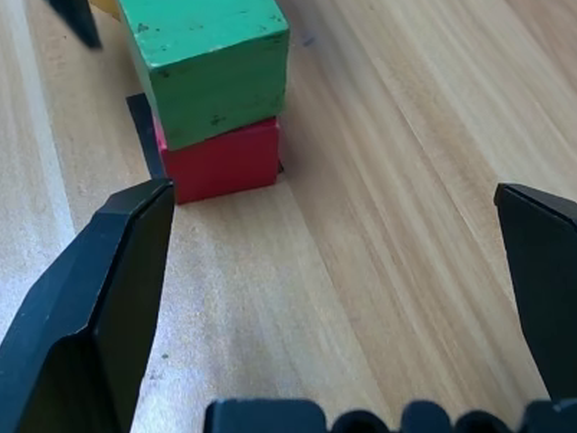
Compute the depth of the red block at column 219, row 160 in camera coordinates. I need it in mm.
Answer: ~191 mm
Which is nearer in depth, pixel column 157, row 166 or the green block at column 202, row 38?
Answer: the green block at column 202, row 38
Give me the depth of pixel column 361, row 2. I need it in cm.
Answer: ~26.2 cm
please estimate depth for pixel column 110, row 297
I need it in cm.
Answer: ~8.6 cm
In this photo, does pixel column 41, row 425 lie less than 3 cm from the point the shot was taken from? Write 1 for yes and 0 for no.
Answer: 0
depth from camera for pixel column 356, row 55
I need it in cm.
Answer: ~24.7 cm
